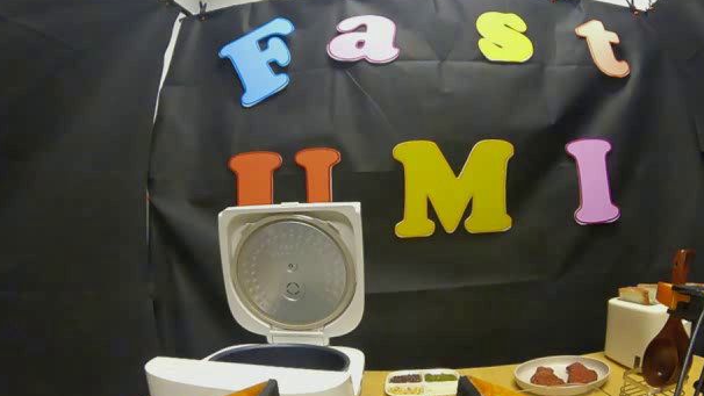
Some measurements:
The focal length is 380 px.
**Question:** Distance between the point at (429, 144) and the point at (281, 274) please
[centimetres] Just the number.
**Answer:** 60.0

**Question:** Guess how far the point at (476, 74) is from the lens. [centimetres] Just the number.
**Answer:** 97.3

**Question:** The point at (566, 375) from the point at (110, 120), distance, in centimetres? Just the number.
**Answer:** 130.3

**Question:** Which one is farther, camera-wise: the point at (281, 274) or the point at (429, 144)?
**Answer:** point at (429, 144)

